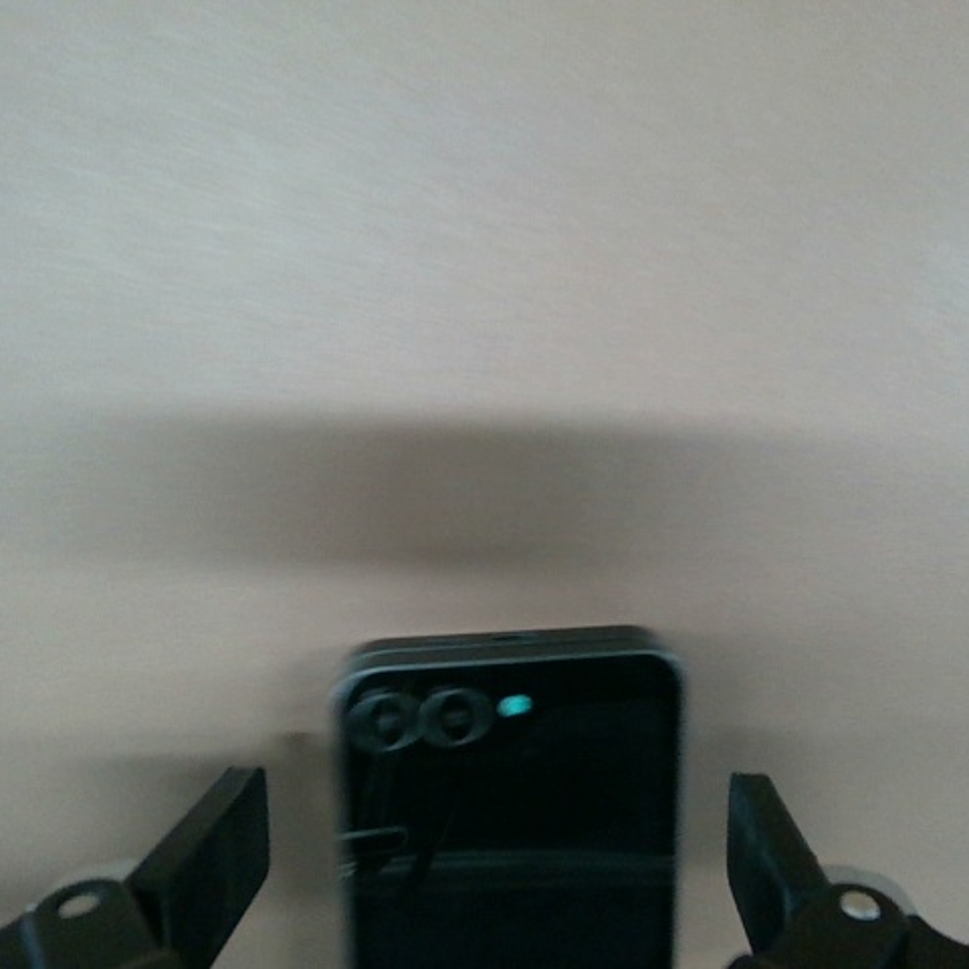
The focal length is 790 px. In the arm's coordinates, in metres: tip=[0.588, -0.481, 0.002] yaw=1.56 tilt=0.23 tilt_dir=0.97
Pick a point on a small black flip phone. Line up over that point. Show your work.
Small black flip phone: at (507, 818)
Where the gripper would land: (500, 789)
Gap right in the picture ≈ 0.000 m
Gap up in the picture ≈ 0.003 m
Picture right, in the arm's axes = (cos(yaw), sin(yaw)) = (cos(1.56), sin(1.56)) = (0.011, 1.000)
Picture up, in the arm's axes = (-sin(yaw), cos(yaw)) = (-1.000, 0.011)
Move = gap right × picture right + gap up × picture up = 0.000 × (0.011, 1.000) + 0.003 × (-1.000, 0.011) = (-0.003, 0.000) m
New position = tip + move = (0.588, -0.481) + (-0.003, 0.000) = (0.585, -0.481) m
Distance to move = √((-0.003)² + 0.000²) = 0.003 m
Lined up to begin with (within 0.02 m)? 0.003 < 0.02, so yes
